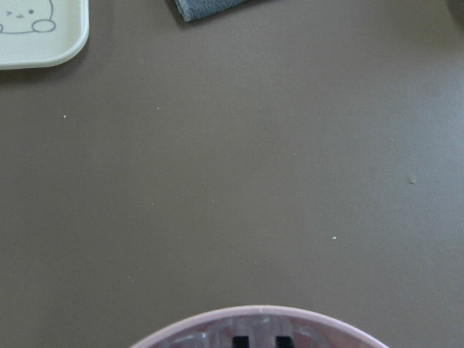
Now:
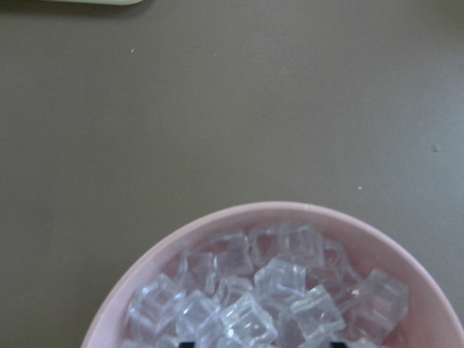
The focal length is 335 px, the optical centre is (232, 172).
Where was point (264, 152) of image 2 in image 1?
[223, 212]
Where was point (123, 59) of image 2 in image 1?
[55, 127]
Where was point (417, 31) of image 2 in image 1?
[375, 54]
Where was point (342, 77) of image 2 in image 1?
[300, 116]
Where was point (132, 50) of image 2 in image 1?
[64, 116]
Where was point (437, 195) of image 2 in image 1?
[420, 233]
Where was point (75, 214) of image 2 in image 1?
[13, 315]
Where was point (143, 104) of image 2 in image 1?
[82, 175]
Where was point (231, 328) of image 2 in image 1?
out of view
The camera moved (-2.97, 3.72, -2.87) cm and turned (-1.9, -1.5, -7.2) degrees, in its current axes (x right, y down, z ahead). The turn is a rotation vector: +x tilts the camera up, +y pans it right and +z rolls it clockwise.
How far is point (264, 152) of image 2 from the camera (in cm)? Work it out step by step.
In image 1: (223, 212)
Lens distortion: small
Without the rotation = (223, 212) rotated by (1.9, 1.5, 7.2) degrees = (228, 200)
Parallax in y = 200 - 152 = 48 px
Pixels from centre = 200 - 172 = 28 px
Depth = (focal length * move down - pixels from centre * move ahead) / parallax = (335 * 3.72 - 28 * (-2.87)) / 48 = (1246.2 - (-80.36)) / 48 = 1326.56 / 48 = 27.6 cm
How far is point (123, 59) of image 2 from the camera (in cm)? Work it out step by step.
In image 1: (55, 127)
Lens distortion: small
Without the rotation = (55, 127) rotated by (1.9, 1.5, 7.2) degrees = (73, 95)
Parallax in x = 73 - 123 = -50 px
Pixels from centre = 73 - 232 = -159 px
Depth = (focal length * move right - pixels from centre * move ahead) / parallax = (335 * (-2.97) - (-159) * (-2.87)) / (-50) = (-994.95 - 456.33) / (-50) = -1451.28 / (-50) = 29.0 cm
